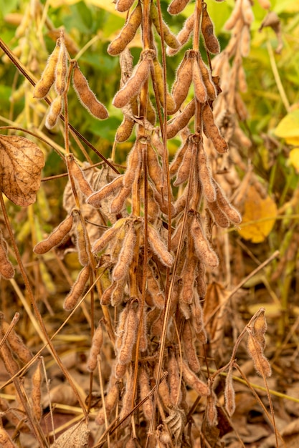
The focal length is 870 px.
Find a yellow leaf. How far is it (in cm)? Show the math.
Pixel: (257, 217)
Opposite edges: (254, 187), (254, 242)
Size in pixels = 242 - 187 = 55 px
Real size ≈ 6.2 cm
Depth = focal length × real size / size in pixels = 870 × 6.2 / 55 = 98.1 cm
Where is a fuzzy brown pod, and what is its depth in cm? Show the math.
Pixel: (182, 80)
Opposite edges: (173, 113), (190, 50)
Size in pixels = √((190 - 173)² + (113 - 50)²) = 65 px
Real size ≈ 4.5 cm
Depth = focal length × real size / size in pixels = 870 × 4.5 / 65 = 60.2 cm
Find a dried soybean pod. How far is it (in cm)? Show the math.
Pixel: (128, 335)
Opposite edges: (123, 364), (135, 301)
Size in pixels = √((135 - 123)² + (364 - 301)²) = 64 px
Real size ≈ 4.4 cm
Depth = focal length × real size / size in pixels = 870 × 4.4 / 64 = 59.8 cm
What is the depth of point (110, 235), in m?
0.607
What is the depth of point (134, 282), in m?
0.621
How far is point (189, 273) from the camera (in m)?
0.633
